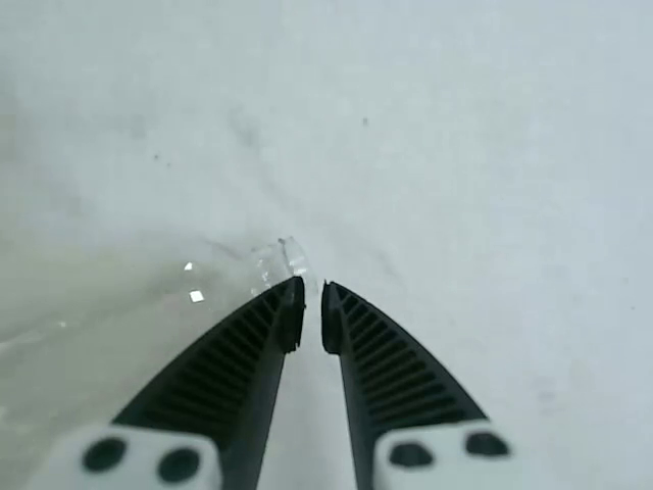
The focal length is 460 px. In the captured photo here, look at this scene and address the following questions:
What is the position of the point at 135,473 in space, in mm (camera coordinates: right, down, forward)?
(-31, 35, 70)

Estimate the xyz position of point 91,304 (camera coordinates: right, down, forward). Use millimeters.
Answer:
(-78, 19, 148)

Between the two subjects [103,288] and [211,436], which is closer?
[211,436]

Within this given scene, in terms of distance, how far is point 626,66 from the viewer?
17.2cm

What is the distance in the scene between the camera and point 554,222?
0.547 ft

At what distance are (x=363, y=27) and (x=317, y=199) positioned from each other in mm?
63

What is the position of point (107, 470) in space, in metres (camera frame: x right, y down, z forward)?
(-0.035, 0.035, 0.071)

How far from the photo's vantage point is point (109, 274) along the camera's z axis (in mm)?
149

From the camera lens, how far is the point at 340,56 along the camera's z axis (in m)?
0.160

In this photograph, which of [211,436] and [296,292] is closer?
[211,436]

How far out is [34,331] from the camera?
14.6 centimetres

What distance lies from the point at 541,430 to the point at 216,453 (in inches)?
5.26

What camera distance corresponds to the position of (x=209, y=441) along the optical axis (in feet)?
0.250

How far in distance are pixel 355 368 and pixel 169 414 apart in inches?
1.54

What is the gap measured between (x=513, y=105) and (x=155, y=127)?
0.409 feet

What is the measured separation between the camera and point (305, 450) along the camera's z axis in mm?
155

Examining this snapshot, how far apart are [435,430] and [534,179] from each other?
0.379ft

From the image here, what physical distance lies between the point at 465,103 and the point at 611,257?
78 millimetres

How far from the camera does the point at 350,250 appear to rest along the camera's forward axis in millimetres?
159

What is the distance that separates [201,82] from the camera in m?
0.152

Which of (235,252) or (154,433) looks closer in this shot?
(154,433)
